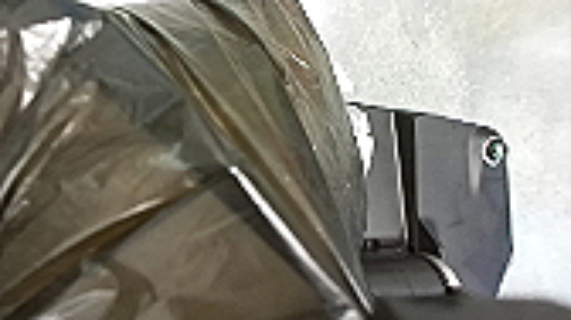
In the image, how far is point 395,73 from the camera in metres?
0.898

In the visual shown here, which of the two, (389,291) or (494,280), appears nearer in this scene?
(389,291)

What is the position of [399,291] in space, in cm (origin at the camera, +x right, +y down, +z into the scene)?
(14.8, 17.0, 40.0)

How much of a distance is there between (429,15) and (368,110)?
553mm

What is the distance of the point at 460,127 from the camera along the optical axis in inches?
23.49

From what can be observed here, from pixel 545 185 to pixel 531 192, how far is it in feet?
0.225

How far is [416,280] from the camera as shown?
0.407m

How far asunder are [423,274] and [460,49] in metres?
0.827

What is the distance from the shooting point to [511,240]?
605mm

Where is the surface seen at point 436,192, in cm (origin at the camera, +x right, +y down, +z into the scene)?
(27.6, 5.9, 56.2)

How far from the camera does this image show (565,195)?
111.3cm

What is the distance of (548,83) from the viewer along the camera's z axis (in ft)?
3.541

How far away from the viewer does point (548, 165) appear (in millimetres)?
1085

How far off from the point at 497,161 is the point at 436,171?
0.144m

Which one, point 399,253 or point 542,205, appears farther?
point 542,205

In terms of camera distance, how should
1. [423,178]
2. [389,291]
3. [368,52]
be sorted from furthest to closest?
1. [368,52]
2. [423,178]
3. [389,291]

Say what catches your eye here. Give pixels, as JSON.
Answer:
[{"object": "bag", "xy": [127, 171]}]

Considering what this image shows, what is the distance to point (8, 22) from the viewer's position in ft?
0.467
